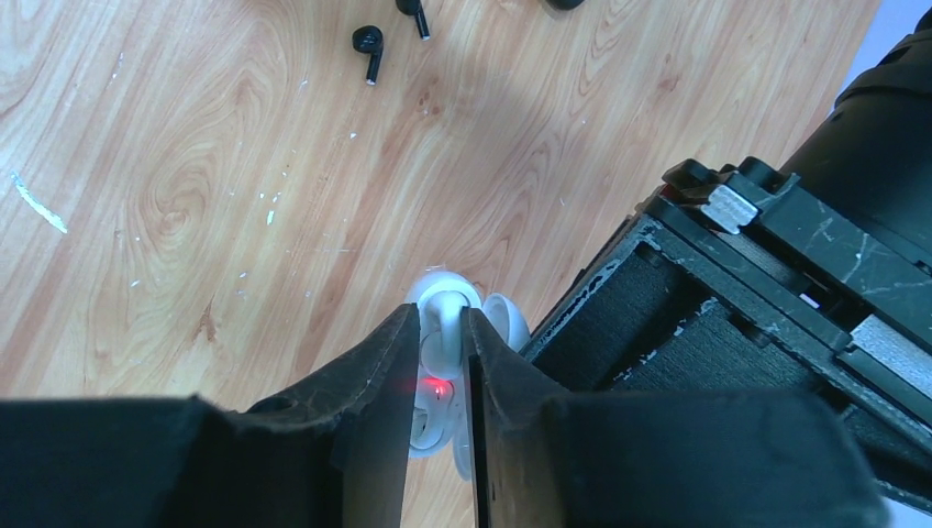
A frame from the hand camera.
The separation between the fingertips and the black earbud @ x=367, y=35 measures 7.9 in.
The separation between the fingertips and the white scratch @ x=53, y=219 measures 8.6 in.
